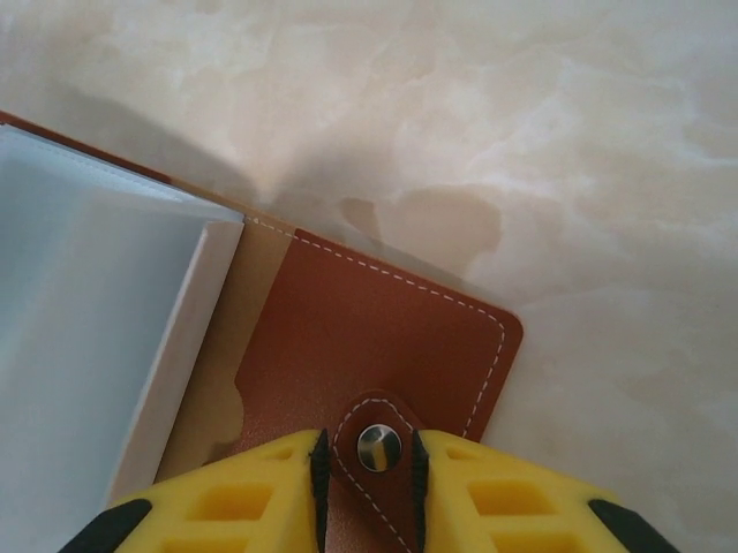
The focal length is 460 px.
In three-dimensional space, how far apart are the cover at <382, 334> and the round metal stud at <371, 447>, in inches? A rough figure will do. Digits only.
1

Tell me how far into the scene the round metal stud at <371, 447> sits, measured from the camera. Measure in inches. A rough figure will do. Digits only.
4

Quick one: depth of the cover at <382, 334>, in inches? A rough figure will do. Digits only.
4

